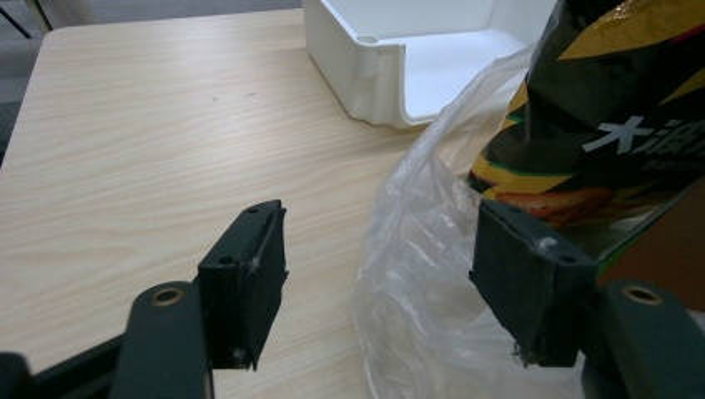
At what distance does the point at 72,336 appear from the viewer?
0.581ft

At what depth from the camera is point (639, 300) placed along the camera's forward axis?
0.204 ft

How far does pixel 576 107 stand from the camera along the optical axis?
0.15 metres

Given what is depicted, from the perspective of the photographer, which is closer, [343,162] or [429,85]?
[343,162]

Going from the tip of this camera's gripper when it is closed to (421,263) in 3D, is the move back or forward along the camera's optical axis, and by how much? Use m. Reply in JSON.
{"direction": "forward", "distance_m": 0.083}

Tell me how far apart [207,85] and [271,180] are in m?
0.15

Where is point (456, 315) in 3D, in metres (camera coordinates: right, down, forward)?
(0.055, 0.060, 0.185)

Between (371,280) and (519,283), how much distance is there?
115mm

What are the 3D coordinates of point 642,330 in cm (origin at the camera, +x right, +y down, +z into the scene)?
(4.5, 2.0, 5.5)

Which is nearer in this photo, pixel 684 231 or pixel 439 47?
pixel 684 231

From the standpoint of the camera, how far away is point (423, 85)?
372 millimetres

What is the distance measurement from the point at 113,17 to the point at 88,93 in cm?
165.3

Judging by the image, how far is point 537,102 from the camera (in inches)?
6.53

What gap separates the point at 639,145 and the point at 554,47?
6.1 cm

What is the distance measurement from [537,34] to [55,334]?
1.729 ft

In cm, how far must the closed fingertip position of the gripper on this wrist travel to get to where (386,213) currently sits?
10.1

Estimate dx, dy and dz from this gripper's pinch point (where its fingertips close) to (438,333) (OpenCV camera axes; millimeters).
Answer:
(31, 58, 60)

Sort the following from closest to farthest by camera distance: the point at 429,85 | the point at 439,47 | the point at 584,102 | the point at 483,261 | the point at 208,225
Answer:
the point at 483,261, the point at 584,102, the point at 208,225, the point at 429,85, the point at 439,47

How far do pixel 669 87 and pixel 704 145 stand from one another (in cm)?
4.5

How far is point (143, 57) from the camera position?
37.8 centimetres

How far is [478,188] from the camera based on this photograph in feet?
0.74

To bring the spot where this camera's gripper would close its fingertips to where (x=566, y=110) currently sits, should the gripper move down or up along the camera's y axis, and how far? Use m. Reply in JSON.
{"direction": "up", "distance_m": 0.046}

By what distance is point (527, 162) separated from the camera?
18.4cm

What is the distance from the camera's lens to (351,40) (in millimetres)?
259

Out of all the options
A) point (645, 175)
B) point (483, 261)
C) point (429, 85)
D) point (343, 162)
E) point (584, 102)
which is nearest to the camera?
point (483, 261)

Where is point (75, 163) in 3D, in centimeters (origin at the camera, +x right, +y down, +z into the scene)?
(-20.1, -2.6, 26.1)

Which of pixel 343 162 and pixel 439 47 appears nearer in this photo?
pixel 343 162
